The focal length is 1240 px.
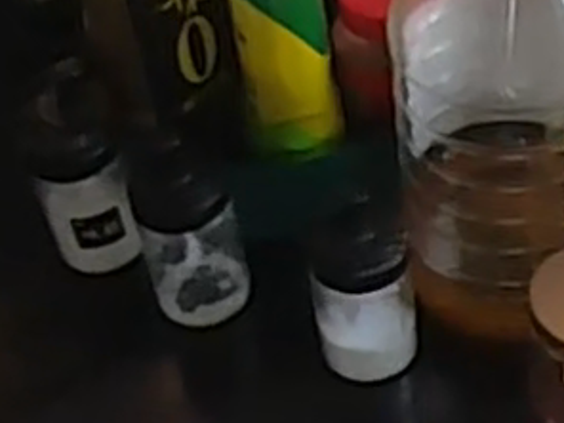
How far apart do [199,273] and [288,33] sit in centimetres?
18.0

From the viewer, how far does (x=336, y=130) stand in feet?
2.79

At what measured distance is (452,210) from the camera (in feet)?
2.58

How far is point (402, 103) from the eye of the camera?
2.461 ft

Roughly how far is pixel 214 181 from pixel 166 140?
0.04m

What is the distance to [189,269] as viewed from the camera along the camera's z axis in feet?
2.77

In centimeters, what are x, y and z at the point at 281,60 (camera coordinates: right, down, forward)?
(0.1, -9.2, 77.2)

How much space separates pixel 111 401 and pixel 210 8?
116.1 centimetres

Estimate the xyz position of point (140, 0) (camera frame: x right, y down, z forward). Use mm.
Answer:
(-84, -127, 781)

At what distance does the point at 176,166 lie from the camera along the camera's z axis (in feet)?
2.56

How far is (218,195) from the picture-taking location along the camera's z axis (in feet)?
2.61

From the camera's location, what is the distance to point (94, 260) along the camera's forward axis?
877mm

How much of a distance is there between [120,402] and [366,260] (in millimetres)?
1225

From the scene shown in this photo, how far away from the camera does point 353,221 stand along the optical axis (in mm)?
726

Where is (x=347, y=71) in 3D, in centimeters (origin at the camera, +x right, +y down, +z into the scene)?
(4.6, -9.6, 86.1)

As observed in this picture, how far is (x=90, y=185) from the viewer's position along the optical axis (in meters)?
0.90
